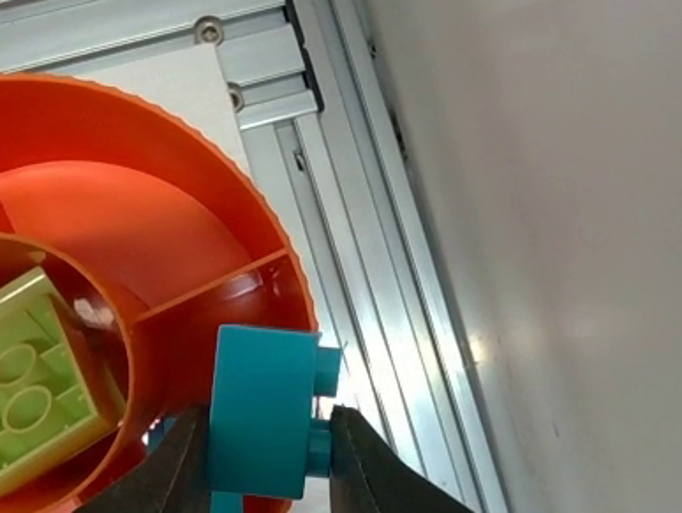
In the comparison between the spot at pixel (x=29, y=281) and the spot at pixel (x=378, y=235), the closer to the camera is the spot at pixel (x=29, y=281).
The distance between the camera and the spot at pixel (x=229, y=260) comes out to 20.2 centimetres.
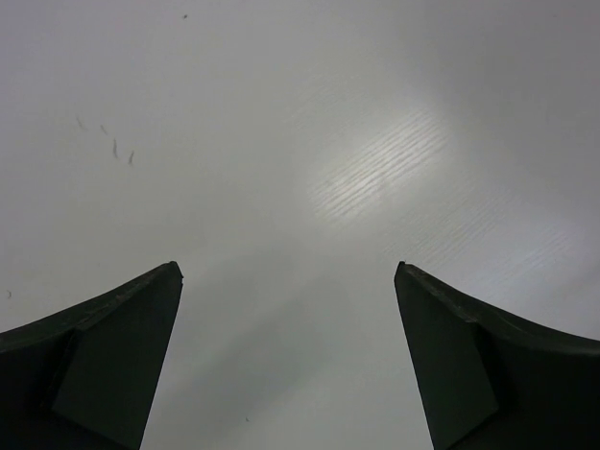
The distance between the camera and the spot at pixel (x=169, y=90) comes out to 34.5 centimetres.
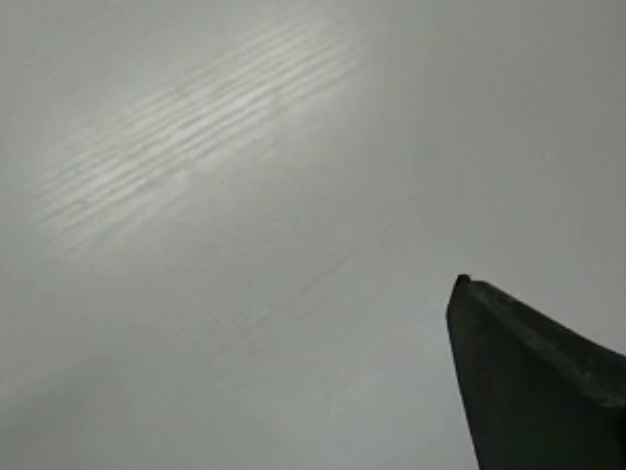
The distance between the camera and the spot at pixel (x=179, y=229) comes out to 37.7 centimetres.
